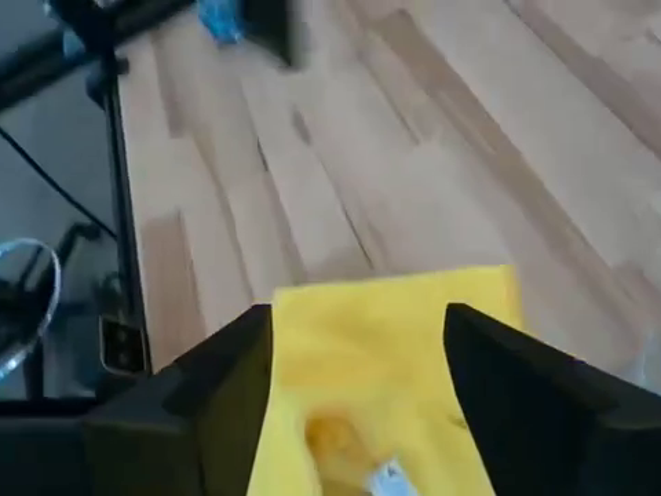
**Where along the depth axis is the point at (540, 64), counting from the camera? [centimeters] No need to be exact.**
Somewhere near 36cm.

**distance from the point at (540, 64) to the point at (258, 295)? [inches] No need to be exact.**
Close to 11in.

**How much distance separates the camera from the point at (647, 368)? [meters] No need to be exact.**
The point at (647, 368) sits about 0.25m away.

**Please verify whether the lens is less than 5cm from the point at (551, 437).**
No.

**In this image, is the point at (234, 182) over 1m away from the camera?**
No.

